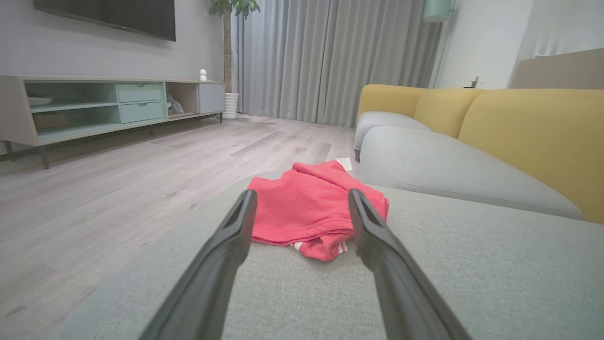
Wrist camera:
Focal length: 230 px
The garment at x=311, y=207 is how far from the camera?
1.0 feet
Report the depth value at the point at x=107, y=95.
5.3 feet
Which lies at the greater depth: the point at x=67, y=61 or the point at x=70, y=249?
the point at x=67, y=61
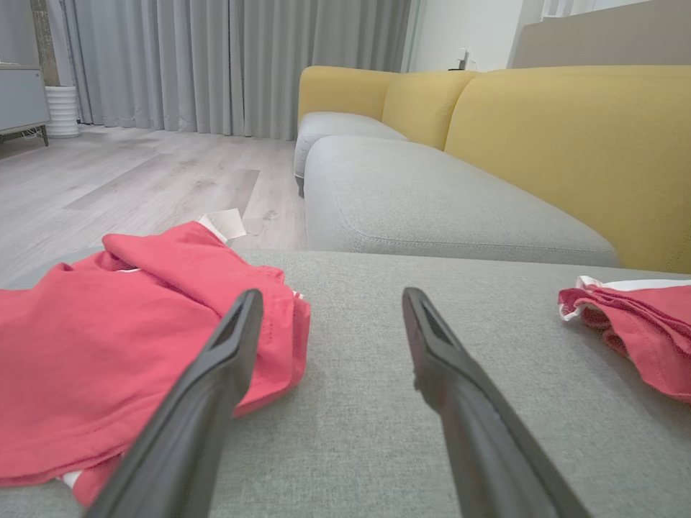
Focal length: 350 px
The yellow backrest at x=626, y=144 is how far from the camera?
2.4 feet
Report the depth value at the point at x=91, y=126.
10.3 feet
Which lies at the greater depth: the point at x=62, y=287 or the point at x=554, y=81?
the point at x=554, y=81
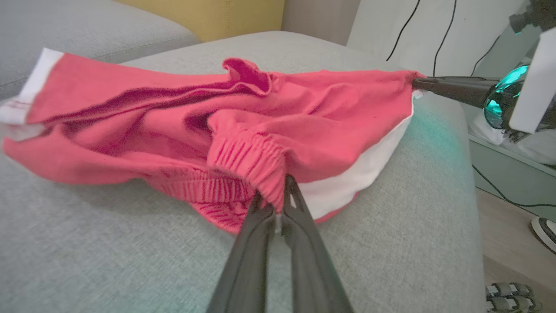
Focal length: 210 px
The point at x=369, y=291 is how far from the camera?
0.4 feet
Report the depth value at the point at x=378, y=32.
2.8 feet
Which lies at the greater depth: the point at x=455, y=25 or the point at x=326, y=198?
the point at x=455, y=25
